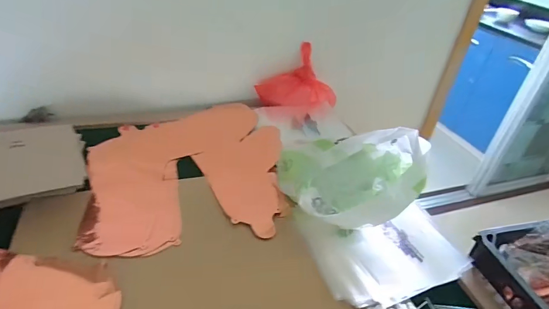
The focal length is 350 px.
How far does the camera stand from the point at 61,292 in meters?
0.500

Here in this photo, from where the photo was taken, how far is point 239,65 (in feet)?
3.187

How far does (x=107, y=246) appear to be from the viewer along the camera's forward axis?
573 millimetres

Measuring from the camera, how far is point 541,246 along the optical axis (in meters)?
0.636

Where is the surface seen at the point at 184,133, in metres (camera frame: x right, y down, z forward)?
(-0.224, -0.053, 0.865)

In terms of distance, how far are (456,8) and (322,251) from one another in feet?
3.261

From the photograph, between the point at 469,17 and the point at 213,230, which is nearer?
the point at 213,230

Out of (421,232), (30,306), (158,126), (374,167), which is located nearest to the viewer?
(30,306)

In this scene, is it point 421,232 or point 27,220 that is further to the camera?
point 421,232

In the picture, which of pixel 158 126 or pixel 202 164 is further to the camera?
pixel 158 126

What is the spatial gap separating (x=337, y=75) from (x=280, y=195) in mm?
401

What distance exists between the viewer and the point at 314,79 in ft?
3.221

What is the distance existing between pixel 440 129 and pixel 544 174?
663 millimetres

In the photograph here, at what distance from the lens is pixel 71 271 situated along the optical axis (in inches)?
20.72

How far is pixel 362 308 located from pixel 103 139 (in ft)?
2.171

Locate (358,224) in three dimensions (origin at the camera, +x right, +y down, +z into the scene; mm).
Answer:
(149, 124, 620)

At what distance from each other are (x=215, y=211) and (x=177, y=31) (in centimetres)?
50.2

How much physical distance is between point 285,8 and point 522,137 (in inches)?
66.94

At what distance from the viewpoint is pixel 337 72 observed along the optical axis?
3.071 ft

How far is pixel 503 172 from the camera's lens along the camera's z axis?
1994 mm

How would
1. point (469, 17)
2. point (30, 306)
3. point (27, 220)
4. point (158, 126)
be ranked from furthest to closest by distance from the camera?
1. point (469, 17)
2. point (158, 126)
3. point (27, 220)
4. point (30, 306)

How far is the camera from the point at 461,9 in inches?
45.52

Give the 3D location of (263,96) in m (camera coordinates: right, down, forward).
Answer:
(-0.031, -0.167, 1.004)
